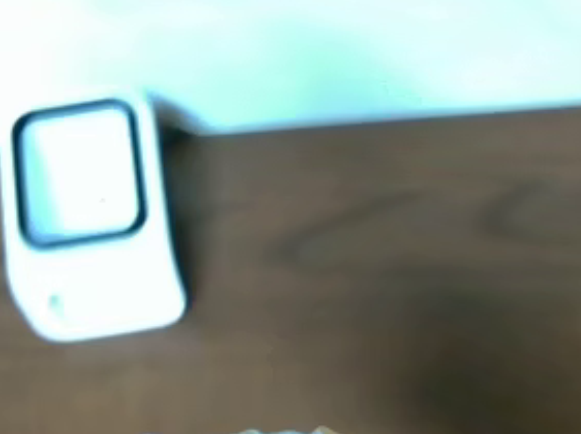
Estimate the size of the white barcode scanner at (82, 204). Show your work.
True span ≈ 13.2 cm
Edge pixels: (66, 107), (104, 335)
Span in the image = √((104 - 66)² + (335 - 107)²) = 231 px
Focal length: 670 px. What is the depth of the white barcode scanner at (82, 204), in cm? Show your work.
Depth = focal length · true span / span in the image = 670 · 13.2 / 231 = 38.3 cm
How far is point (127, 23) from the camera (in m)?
0.400
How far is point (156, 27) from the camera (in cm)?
40.3
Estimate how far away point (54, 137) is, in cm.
37.4
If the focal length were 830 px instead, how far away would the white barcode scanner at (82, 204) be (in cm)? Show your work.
Depth = focal length · true span / span in the image = 830 · 13.2 / 231 = 47.4 cm
